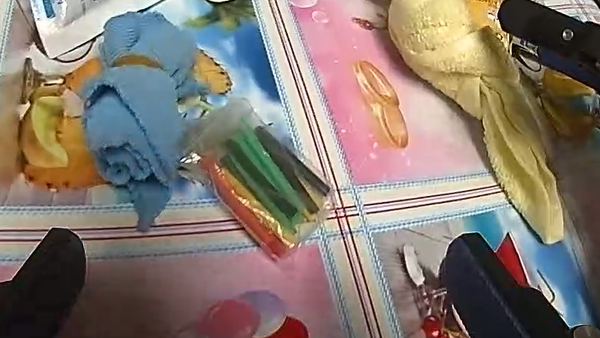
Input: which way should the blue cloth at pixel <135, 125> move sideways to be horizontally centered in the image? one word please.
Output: Right.
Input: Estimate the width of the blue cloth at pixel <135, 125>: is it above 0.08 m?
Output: No.
